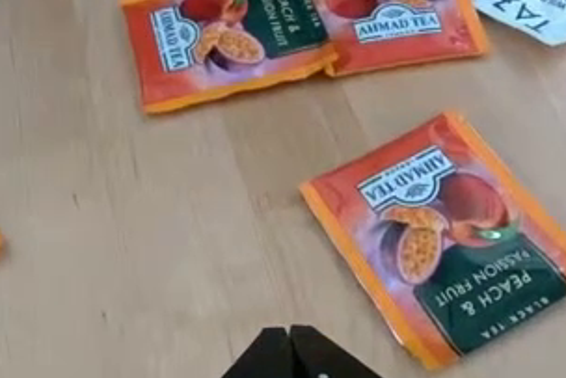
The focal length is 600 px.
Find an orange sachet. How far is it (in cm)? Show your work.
Location: (460, 254)
Edge pixels: (394, 142), (515, 325)
Size in the image = √((515 − 394)² + (325 − 142)²) = 219 px
True size ≈ 7.3 cm
Depth = focal length × true size ÷ size in the image = 600 × 7.3 ÷ 219 = 20.0 cm
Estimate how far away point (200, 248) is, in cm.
20.4
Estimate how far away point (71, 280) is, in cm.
20.3
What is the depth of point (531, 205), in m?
0.195
